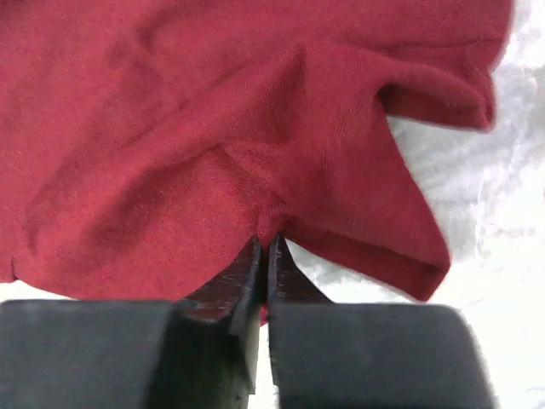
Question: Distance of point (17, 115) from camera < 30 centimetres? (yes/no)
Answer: Yes

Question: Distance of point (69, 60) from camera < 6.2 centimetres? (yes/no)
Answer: No

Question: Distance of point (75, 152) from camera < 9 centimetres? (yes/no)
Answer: No

